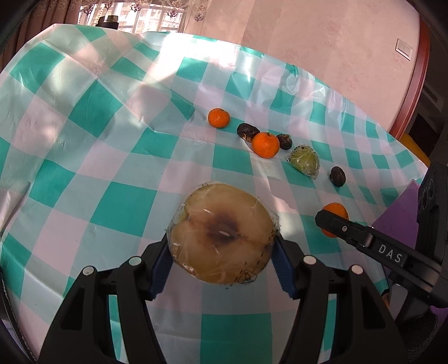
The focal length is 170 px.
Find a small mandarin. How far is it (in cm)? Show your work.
Position in the image: (218, 117)
Edge pixels: (207, 118), (230, 118)
Apparent span = 230 - 207 = 23 px
Physical span: about 4.1 cm
Distance from the camera = focal length * physical span / apparent span = 170 * 4.1 / 23 = 30.3 cm
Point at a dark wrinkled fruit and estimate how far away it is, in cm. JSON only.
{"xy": [247, 131], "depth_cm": 27.9}
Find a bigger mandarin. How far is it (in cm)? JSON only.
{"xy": [265, 144], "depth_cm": 25.4}
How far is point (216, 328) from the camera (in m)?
0.09
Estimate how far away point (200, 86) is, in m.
0.32
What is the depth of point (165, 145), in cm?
22.9
